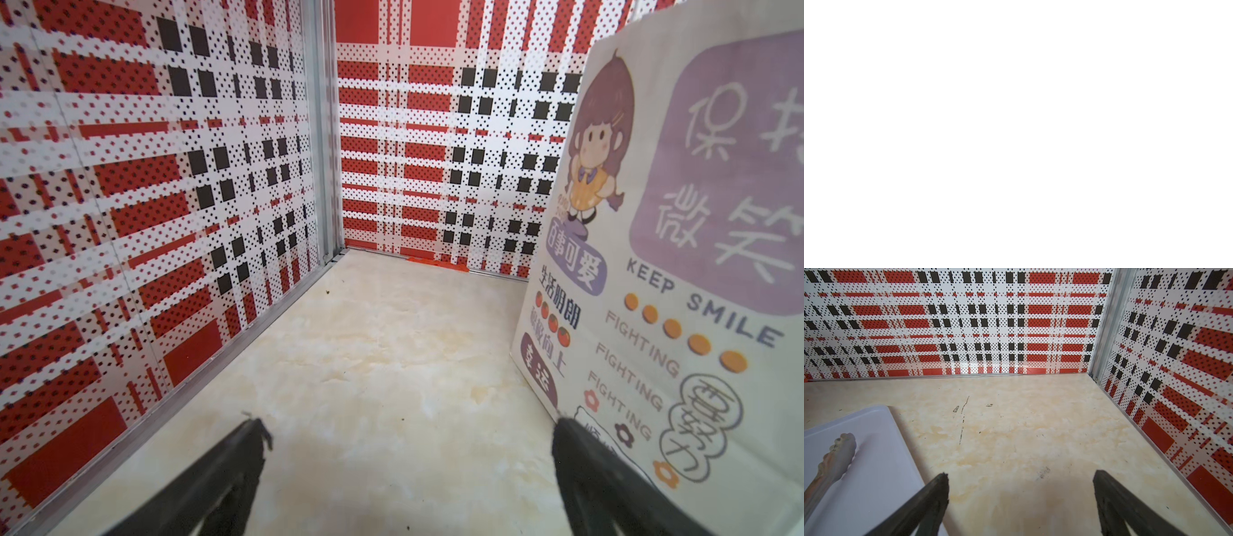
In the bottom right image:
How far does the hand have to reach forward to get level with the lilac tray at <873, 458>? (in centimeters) 12.0 cm
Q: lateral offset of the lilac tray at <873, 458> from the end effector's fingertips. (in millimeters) left: 241 mm
